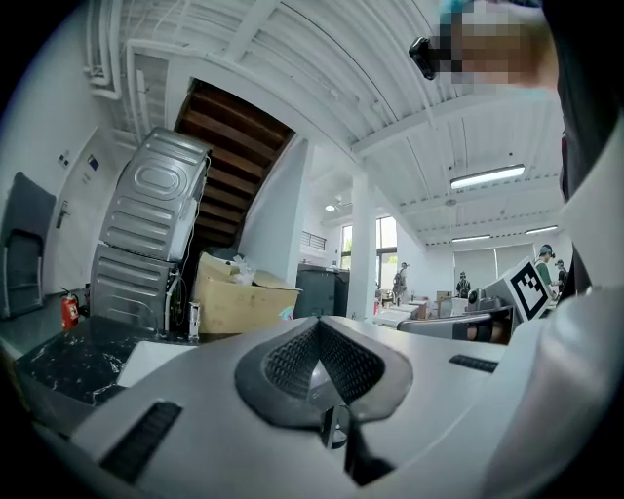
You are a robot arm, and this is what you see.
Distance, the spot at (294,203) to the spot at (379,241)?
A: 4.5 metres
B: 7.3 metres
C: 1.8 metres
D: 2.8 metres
A
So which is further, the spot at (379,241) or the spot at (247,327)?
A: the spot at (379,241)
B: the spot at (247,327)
A
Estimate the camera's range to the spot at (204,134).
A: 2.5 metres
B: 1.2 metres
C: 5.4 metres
B
